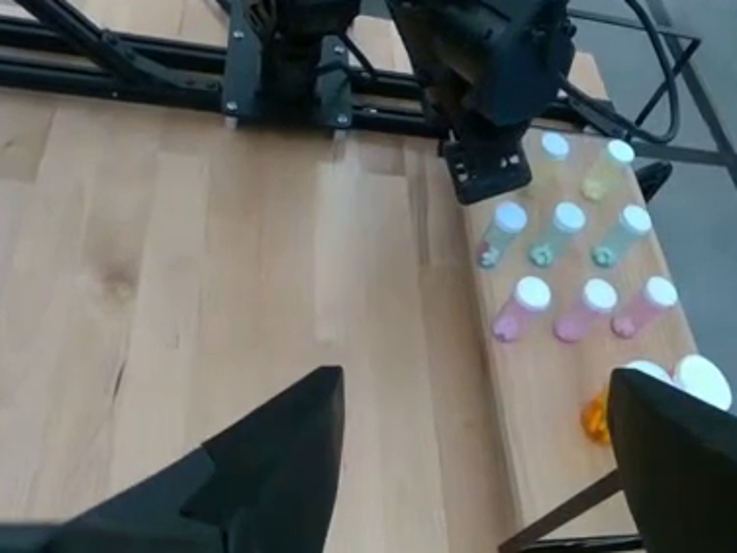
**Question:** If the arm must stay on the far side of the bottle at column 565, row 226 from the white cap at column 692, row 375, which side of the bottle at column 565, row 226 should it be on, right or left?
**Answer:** left

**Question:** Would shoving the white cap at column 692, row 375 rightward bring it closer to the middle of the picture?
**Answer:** no

